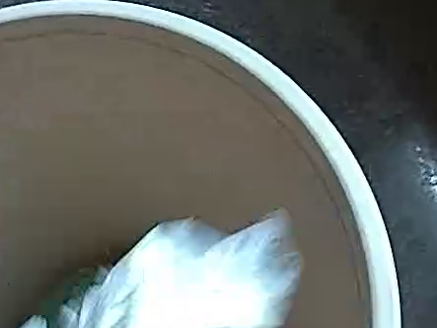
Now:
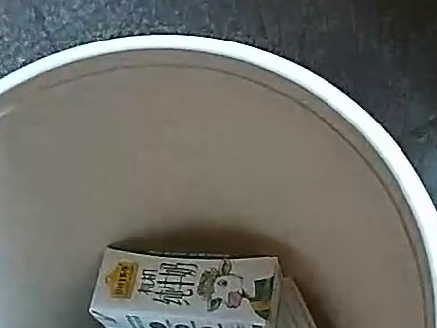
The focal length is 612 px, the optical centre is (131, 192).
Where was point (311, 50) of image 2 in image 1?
[279, 34]
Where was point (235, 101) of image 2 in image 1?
[172, 76]
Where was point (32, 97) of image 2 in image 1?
out of view
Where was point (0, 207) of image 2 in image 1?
out of view
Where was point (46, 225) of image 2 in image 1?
out of view
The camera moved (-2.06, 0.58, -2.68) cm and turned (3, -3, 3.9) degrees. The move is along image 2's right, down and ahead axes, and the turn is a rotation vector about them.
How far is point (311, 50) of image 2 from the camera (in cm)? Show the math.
In image 1: (279, 34)
Lens distortion: too large to triangulate
Depth ≈ 81.0 cm
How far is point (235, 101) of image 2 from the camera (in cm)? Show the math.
In image 1: (172, 76)
Lens distortion: small
Corrected for the turn = (172, 76) rotated by (-3, 3, -3.9) degrees = (197, 105)
Parallax in x = 197 - 235 = -38 px
Pixels from centre = 197 - 131 = 66 px
Depth = (focal length * move right - pixels from centre * move ahead) / parallax = (612 * (-2.06) - 66 * (-2.68)) / (-38) = (-1260.72 - (-176.88)) / (-38) = -1083.84 / (-38) = 28.5 cm
